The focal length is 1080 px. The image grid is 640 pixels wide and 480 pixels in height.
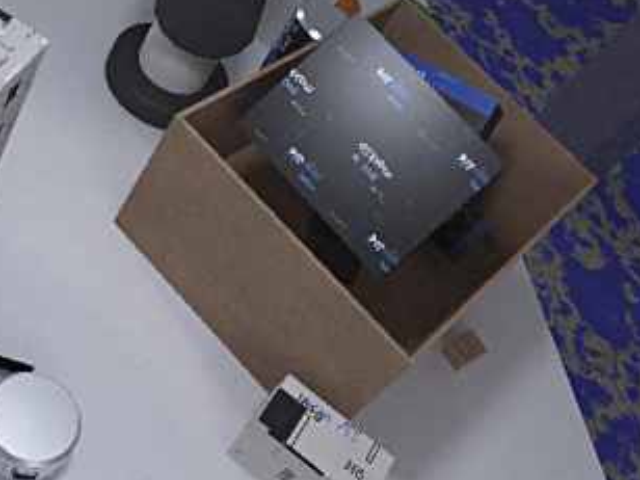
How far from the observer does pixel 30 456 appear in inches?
33.64

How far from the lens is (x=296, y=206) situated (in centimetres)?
120.2

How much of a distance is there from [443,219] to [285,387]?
20.8 cm

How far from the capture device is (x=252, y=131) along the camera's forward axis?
3.312ft

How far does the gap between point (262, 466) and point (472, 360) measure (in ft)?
0.997

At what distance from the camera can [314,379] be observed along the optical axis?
0.997 meters

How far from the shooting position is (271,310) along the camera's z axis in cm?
99.1

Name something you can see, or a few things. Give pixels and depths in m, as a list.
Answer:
- box (312,458): 0.940 m
- can (28,427): 0.867 m

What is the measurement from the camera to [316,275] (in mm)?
937

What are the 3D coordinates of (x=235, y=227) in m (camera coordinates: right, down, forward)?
(-0.076, -0.011, 0.970)

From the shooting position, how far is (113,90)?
1.162 metres

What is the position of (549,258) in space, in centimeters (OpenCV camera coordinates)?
(59.5, 4.7, 288.4)

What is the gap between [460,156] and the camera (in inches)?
39.10
